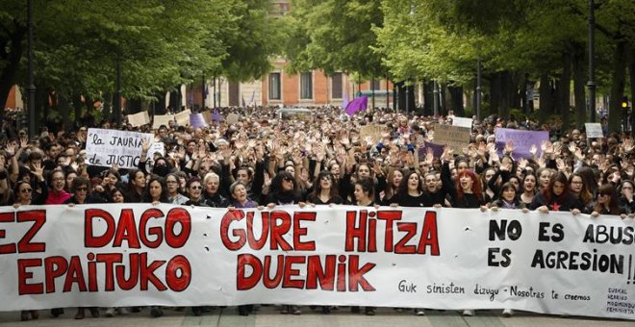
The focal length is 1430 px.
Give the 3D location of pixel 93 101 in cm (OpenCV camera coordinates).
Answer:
(-922, -256, 5878)

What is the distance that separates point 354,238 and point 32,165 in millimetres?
4892

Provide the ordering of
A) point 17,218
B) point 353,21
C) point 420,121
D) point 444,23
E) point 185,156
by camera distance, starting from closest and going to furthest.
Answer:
point 17,218
point 185,156
point 444,23
point 420,121
point 353,21

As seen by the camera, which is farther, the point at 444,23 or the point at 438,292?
the point at 444,23

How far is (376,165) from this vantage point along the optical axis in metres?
17.4

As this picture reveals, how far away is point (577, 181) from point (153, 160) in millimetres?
8279

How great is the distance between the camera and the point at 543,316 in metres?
13.4

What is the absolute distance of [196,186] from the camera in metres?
13.9

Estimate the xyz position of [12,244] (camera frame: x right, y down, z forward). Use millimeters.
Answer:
(-2827, 752, 13195)

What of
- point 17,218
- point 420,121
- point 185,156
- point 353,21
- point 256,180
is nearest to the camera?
point 17,218

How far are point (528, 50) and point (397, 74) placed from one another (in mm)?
22444

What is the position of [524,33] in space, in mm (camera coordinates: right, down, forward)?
(5189, -3263, 35688)

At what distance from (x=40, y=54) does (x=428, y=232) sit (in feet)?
74.9

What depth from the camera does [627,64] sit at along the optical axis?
38250 millimetres

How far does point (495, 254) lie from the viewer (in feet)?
43.8

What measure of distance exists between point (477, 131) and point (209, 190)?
67.9ft

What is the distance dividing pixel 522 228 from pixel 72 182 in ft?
14.6

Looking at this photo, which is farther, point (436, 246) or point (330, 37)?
point (330, 37)

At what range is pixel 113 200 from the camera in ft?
47.1

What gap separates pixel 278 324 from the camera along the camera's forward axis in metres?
12.9

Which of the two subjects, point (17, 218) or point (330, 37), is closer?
point (17, 218)

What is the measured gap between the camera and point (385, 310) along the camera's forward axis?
1391 centimetres

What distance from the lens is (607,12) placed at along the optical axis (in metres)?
31.3
